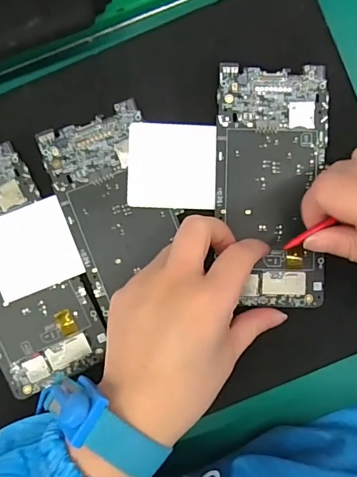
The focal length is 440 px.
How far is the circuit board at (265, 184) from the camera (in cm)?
28.7
